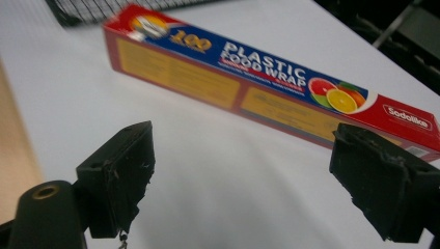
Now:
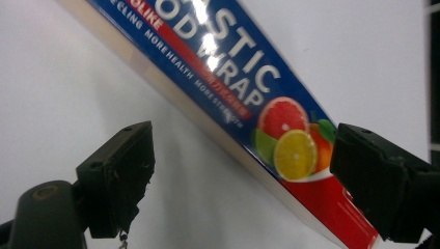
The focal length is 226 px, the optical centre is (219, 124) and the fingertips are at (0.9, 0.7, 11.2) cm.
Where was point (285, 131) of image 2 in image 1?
[327, 91]
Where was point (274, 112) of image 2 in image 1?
[314, 85]
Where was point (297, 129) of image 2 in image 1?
[331, 89]
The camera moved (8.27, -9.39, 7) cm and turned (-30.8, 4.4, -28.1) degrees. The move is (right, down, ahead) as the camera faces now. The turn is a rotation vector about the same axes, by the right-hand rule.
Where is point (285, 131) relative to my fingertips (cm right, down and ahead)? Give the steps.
Same point in image 1: (327, 91)
Lens distortion: small
Corrected for the turn = (327, 91) rotated by (30.8, -4.4, 28.1) degrees = (359, 18)
Parallax in y = 18 − 131 = -113 px
Pixels from centre = 18 − 124 = -106 px
Depth = (focal length × move down − pixels from centre × move ahead) / parallax = (226 × (-9.39) − (-106) × 7) / (-113) = (-2122.14 − (-742)) / (-113) = -1380.14 / (-113) = 12.2 cm
Right of the camera = (x − centre x) × depth / focal length = (285 − 219) × 12.2 / 226 = 3.6 cm
Down from the camera = (y − centre y) × depth / focal length = (131 − 124) × 12.2 / 226 = 0.4 cm
Offset = (right, down, depth) − fingertips = (3.6, 0.4, 12.2) − (0.9, 0.7, 11.2) = (2.7, -0.3, 1.0) cm
If I closed now, would that point be between the fingertips? maybe
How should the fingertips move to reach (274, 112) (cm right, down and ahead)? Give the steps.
Same point in image 1: (314, 85)
Lens distortion: small
Corrected for the turn = (314, 85) rotated by (30.8, -4.4, 28.1) degrees = (352, 4)
Parallax in y = 4 − 112 = -108 px
Pixels from centre = 4 − 124 = -120 px
Depth = (focal length × move down − pixels from centre × move ahead) / parallax = (226 × (-9.39) − (-120) × 7) / (-108) = (-2122.14 − (-840)) / (-108) = -1282.14 / (-108) = 11.9 cm
Right of the camera = (x − centre x) × depth / focal length = (274 − 219) × 11.9 / 226 = 2.9 cm
Down from the camera = (y − centre y) × depth / focal length = (112 − 124) × 11.9 / 226 = -0.6 cm
Offset = (right, down, depth) − fingertips = (2.9, -0.6, 11.9) − (0.9, 0.7, 11.2) = (2.0, -1.3, 0.7) cm
If I closed now, would that point be between the fingertips? maybe
